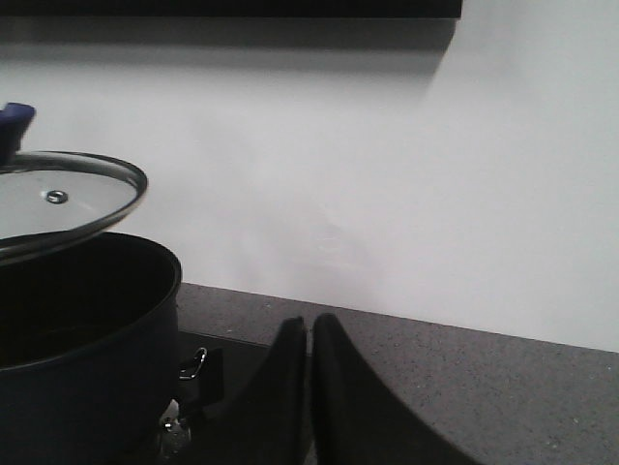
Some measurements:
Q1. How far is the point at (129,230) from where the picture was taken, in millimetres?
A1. 610

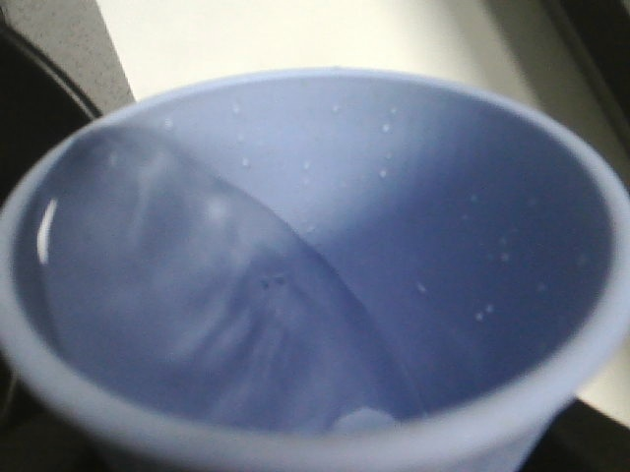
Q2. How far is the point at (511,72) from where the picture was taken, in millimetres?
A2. 307

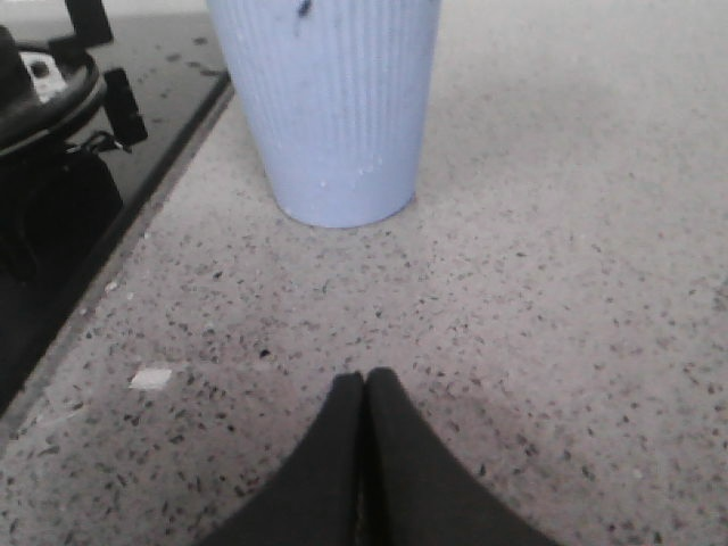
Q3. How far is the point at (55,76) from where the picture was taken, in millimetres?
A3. 316

